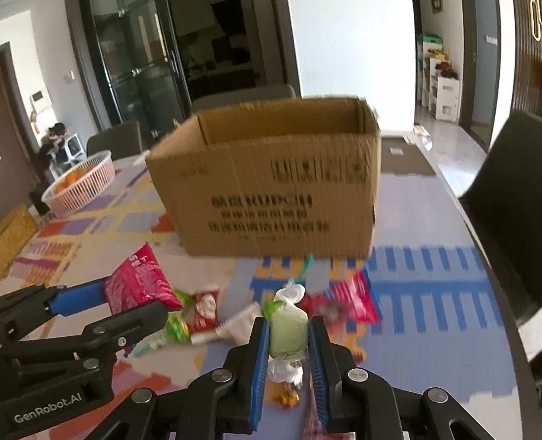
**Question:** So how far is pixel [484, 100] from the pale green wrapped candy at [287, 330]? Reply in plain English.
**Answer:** The vector from pixel [484, 100] to the pale green wrapped candy at [287, 330] has a length of 367.6 cm.

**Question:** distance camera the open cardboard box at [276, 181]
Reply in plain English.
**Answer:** The camera is separated from the open cardboard box at [276, 181] by 24.2 cm.

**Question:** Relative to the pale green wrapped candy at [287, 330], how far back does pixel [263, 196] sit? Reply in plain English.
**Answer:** Along the optical axis, pixel [263, 196] is offset behind the pale green wrapped candy at [287, 330] by 14.5 cm.

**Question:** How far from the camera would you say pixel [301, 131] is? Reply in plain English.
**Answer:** Pixel [301, 131] has a depth from the camera of 35.0 cm.

